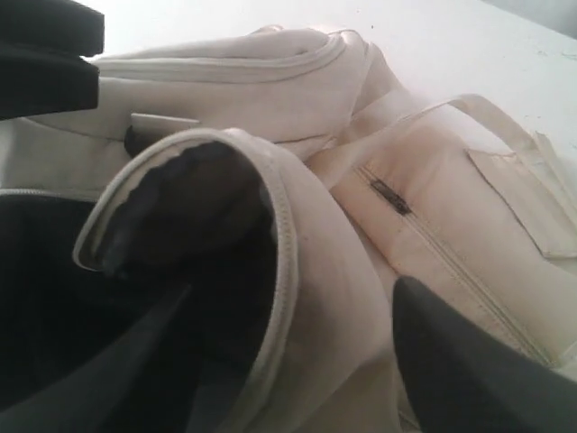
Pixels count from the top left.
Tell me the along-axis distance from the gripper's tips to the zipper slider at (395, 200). 229 millimetres or so.
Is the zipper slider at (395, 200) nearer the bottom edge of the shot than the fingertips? No.
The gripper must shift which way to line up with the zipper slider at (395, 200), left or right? I'm going with right.
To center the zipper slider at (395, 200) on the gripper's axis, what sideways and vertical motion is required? Move the gripper 87 millimetres to the right and 51 millimetres down.
